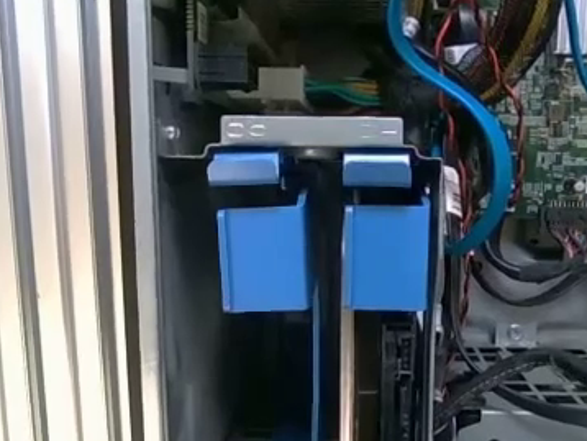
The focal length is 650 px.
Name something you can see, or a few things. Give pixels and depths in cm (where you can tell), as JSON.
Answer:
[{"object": "disk", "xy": [394, 346], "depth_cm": 16.5}, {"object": "blue cable", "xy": [481, 109]}]

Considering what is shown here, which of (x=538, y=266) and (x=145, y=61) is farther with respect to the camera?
(x=538, y=266)

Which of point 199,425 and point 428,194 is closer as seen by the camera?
point 428,194

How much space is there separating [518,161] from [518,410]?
117mm

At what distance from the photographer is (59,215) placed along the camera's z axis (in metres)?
0.330

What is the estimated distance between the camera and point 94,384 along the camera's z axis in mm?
333

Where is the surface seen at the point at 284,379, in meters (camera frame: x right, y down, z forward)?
(-0.004, 0.074, 0.300)

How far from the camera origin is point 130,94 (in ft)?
0.495

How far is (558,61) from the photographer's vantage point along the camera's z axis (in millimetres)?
281

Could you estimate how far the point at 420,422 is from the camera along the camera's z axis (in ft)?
0.554

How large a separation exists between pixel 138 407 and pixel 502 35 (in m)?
0.173

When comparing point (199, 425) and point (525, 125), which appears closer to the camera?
point (199, 425)

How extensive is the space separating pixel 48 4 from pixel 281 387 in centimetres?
21.1

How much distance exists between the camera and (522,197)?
0.286 meters

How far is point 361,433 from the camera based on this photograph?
168mm

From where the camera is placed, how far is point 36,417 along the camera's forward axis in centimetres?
33.6

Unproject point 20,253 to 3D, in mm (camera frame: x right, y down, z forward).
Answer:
(-135, 17, 332)

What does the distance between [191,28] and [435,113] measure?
0.094m
